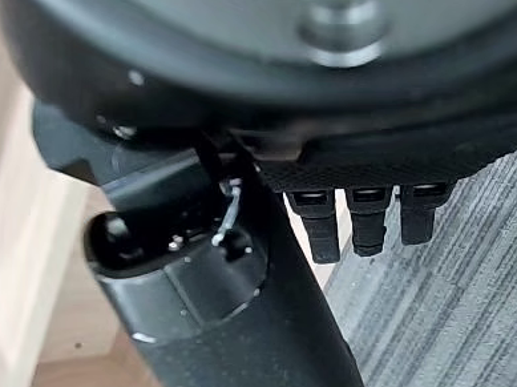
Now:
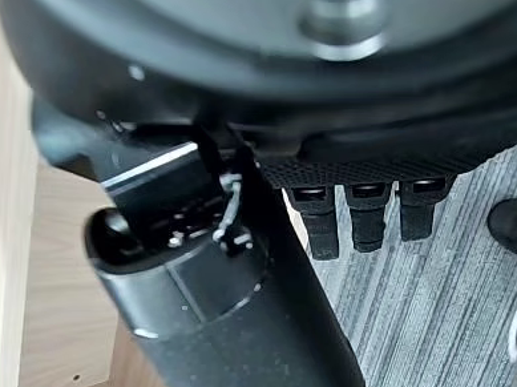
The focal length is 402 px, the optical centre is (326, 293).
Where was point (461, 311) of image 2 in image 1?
[491, 352]
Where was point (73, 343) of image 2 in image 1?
[82, 310]
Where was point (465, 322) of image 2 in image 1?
[493, 364]
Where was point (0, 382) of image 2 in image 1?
[19, 353]
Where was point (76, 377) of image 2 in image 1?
[77, 345]
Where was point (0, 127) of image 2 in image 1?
hidden
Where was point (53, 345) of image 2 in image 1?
[62, 308]
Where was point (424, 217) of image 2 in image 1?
on the gripper
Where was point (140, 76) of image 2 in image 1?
on the gripper
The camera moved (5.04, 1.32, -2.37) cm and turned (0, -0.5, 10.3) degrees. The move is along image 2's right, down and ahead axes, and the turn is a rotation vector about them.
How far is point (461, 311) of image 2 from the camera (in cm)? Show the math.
Same point in image 1: (491, 352)
Lens distortion: small
With the camera's turn undone = (491, 352) rotated by (0, 0.5, -10.3) degrees = (503, 321)
Disparity in x = 503 − 461 = 42 px
Pixels from centre = 503 − 326 = 177 px
Depth = (focal length × move right − pixels from centre × move ahead) / disparity = (402 × 5.04 − 177 × (-2.37)) / 42 = (2026.08 − (-419.49)) / 42 = 2445.57 / 42 = 58.2 cm
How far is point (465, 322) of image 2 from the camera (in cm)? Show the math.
Same point in image 1: (493, 364)
Lens distortion: small
With the camera's turn undone = (493, 364) rotated by (0, 0.5, -10.3) degrees = (507, 333)
Disparity in x = 507 − 465 = 42 px
Pixels from centre = 507 − 326 = 181 px
Depth = (focal length × move right − pixels from centre × move ahead) / disparity = (402 × 5.04 − 181 × (-2.37)) / 42 = (2026.08 − (-428.97)) / 42 = 2455.05 / 42 = 58.5 cm
